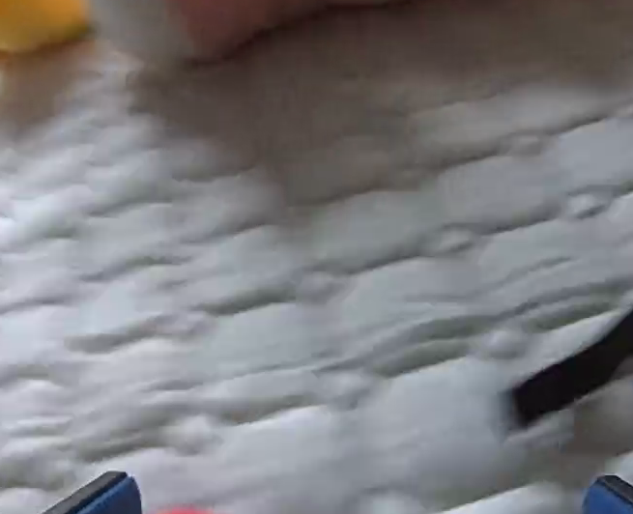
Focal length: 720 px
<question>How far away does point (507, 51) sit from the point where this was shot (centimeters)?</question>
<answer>The depth is 48.6 centimeters.</answer>
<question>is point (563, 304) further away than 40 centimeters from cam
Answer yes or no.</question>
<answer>no</answer>
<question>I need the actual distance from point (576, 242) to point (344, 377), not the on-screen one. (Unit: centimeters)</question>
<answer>About 12.8 centimeters, straight-line.</answer>
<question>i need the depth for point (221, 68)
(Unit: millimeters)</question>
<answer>I'd estimate 593 millimeters.</answer>
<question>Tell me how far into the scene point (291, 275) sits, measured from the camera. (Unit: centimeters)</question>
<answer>Approximately 37.2 centimeters.</answer>
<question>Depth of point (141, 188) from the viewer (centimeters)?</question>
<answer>Approximately 48.3 centimeters.</answer>
